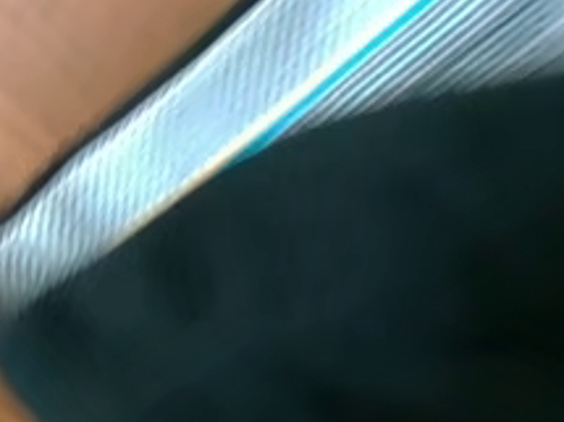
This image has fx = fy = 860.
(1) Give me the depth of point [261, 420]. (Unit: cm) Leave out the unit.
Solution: 19.5
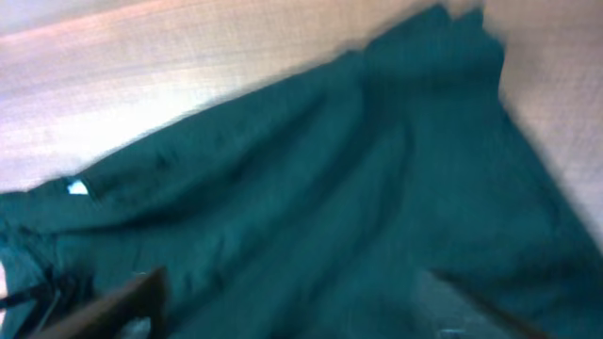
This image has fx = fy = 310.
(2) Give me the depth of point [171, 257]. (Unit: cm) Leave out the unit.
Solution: 26.8
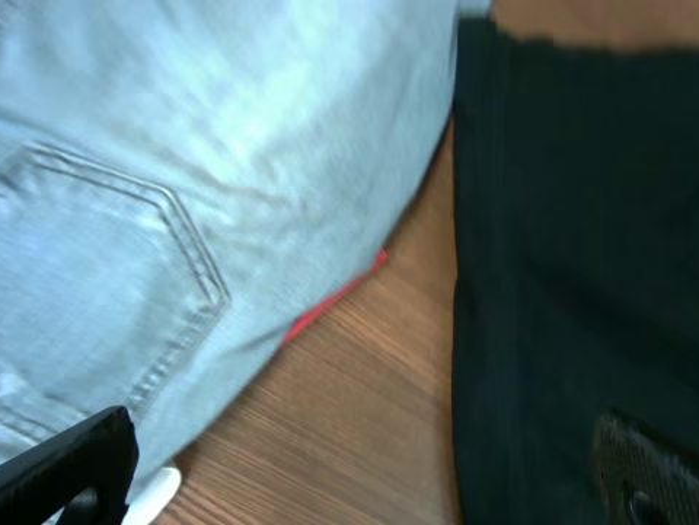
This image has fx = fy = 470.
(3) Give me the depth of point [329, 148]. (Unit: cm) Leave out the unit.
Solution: 26.4
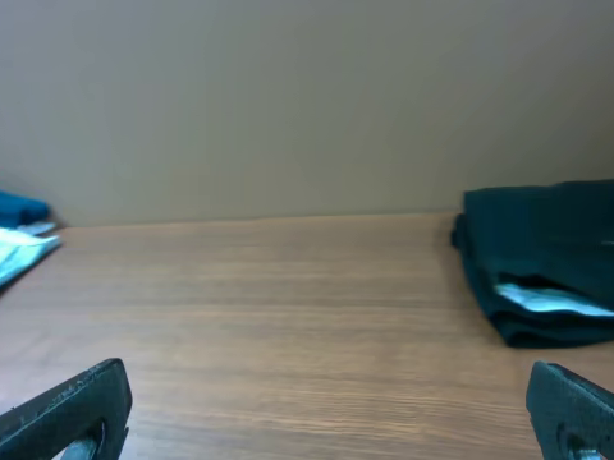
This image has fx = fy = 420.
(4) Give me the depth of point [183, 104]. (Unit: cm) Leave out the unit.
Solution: 60.4
